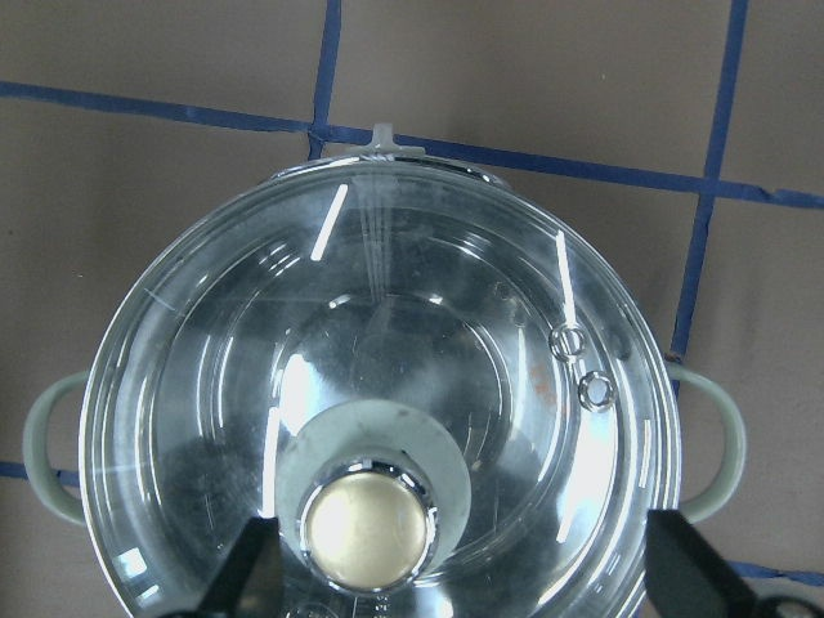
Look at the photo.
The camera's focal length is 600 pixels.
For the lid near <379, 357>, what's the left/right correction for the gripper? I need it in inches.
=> 1.2 in to the left, more or less.
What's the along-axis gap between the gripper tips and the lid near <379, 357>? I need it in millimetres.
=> 138 mm from the fingertips.
